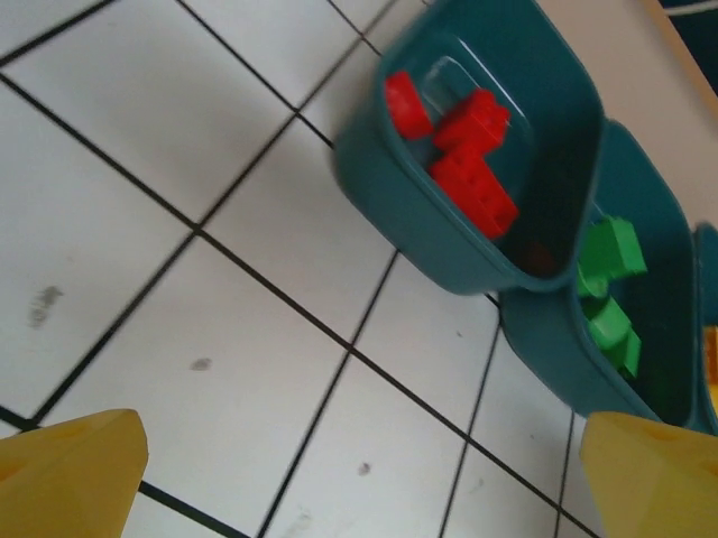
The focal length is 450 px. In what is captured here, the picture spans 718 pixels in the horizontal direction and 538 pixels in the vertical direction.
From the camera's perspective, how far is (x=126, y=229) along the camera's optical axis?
19.0 cm

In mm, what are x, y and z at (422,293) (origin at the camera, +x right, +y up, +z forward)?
(42, -14, 282)

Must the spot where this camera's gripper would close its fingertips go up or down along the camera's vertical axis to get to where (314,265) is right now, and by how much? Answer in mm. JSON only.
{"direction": "up", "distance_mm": 38}

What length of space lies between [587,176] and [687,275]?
17.0 centimetres

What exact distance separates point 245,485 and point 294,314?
0.081 meters

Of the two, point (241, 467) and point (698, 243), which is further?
point (698, 243)

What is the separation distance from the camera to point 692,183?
49.9 centimetres

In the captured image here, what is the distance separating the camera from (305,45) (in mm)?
281

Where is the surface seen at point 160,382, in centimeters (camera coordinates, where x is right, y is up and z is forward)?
(-8.1, -4.6, 18.2)

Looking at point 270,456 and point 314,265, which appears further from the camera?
point 314,265

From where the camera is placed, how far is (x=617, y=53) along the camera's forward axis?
433 mm

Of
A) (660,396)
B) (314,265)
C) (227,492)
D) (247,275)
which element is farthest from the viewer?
(660,396)

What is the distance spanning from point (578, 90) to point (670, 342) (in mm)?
223

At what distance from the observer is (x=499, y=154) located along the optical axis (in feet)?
1.220

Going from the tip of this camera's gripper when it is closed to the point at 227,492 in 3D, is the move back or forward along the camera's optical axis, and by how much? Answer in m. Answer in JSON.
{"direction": "forward", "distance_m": 0.092}

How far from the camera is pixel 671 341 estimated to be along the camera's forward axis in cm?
36.3

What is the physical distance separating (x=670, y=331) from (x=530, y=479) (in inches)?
7.40

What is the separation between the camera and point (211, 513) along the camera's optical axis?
0.180 metres

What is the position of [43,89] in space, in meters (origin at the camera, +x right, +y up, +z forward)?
(-0.132, 0.077, 0.185)

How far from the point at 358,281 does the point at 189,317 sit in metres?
0.097

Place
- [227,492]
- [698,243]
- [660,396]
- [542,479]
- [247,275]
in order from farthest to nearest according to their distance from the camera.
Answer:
[698,243], [660,396], [542,479], [247,275], [227,492]

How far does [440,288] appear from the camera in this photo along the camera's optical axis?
0.961 feet

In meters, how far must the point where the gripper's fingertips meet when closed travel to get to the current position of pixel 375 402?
0.151

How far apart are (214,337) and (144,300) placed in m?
0.034

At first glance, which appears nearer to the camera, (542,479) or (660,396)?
(542,479)

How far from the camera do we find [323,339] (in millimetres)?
232

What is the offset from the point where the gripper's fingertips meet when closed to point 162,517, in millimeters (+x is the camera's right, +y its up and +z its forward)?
(-77, -61, 76)
